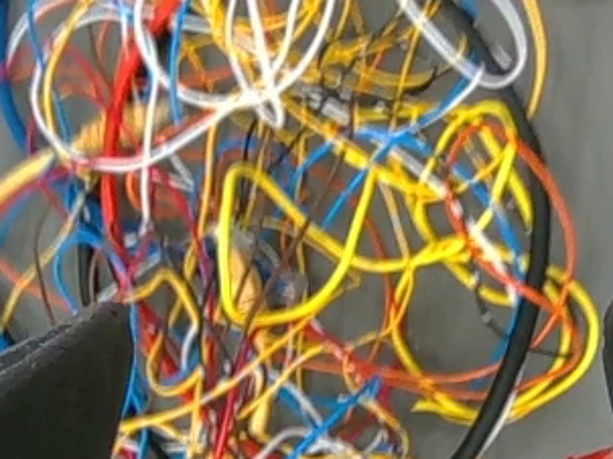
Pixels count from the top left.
- Estimate the extra distance from the camera to the spot at pixel column 5, row 307 compared with the spot at pixel column 605, row 352. A rough figure will do.
- 21 centimetres
- So how far away from us is the spot at pixel column 423, row 360 in this picture? A rough figure will do.
- 30 centimetres
- Let me know the depth of the spot at pixel column 534, row 283. A rough figure will do.
- 27 centimetres
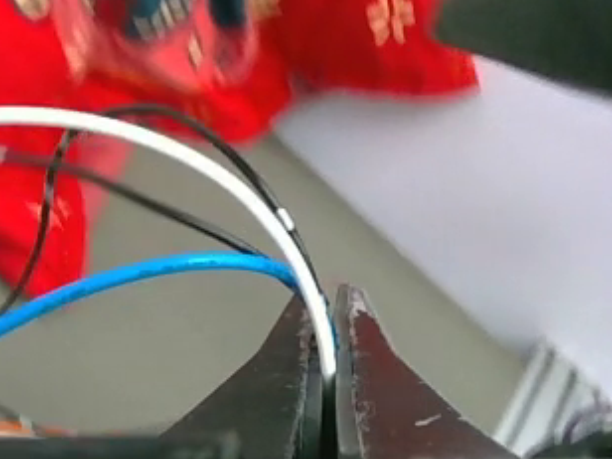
- Estimate the extra distance from the camera to the spot at pixel column 94, row 100 compared with the spot at pixel column 157, row 352. A rough figure will do.
- 10 centimetres
- So how far away from us is the spot at pixel column 215, row 88 in this picture? A rough figure will do.
- 71 centimetres
- Let me know the depth of the spot at pixel column 432, row 219. A rough figure will do.
- 81 centimetres
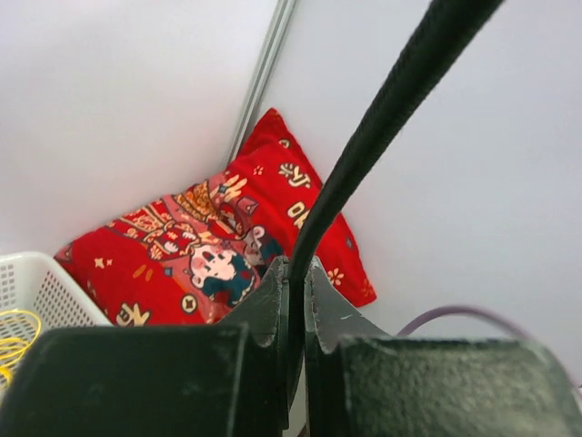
- Estimate the extra distance from the camera to the spot at pixel column 101, row 86 compared with the spot at pixel column 39, row 33. A rough figure will do.
- 11 centimetres
- So how far away from us is the spot at pixel column 532, row 320 in this picture? A rough figure will do.
- 67 centimetres
- Let me know the depth of the spot at pixel column 171, row 116. A rough figure will do.
- 74 centimetres
